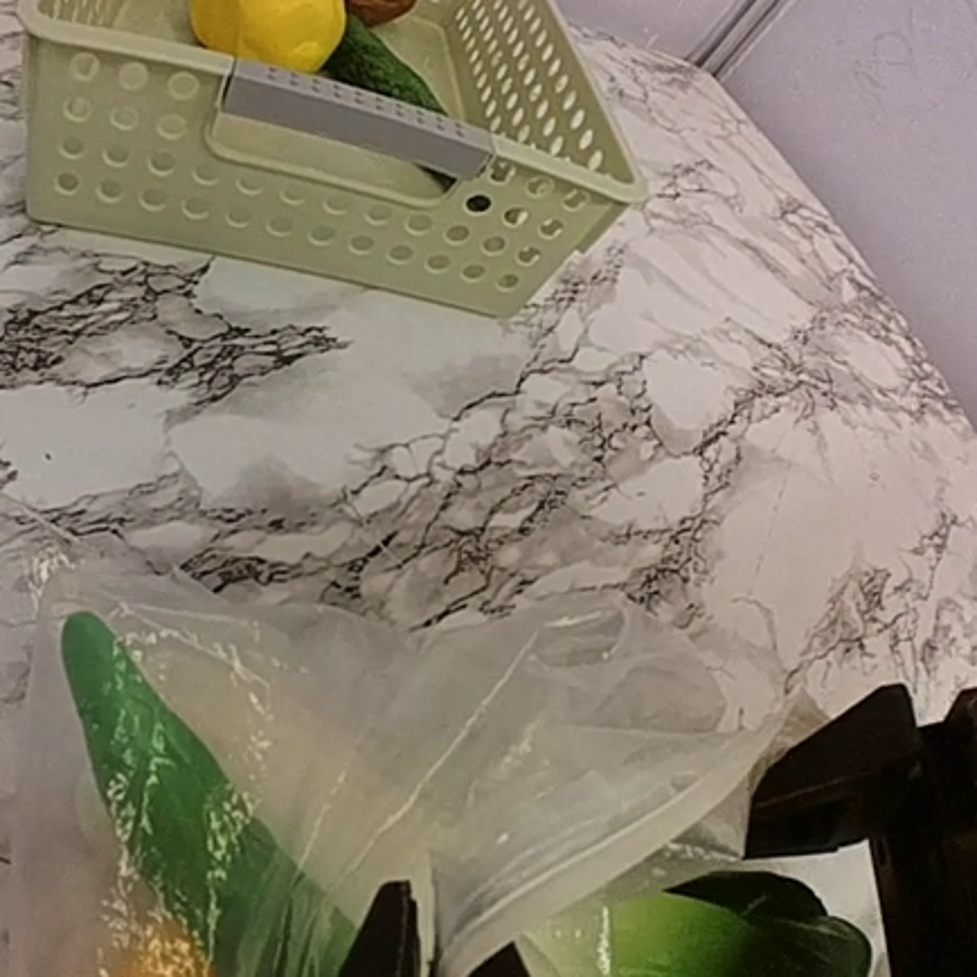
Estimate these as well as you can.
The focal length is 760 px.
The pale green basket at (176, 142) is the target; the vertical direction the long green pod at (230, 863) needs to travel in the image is up.
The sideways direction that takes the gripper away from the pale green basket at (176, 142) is right.
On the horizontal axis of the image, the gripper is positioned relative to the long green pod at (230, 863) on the right.
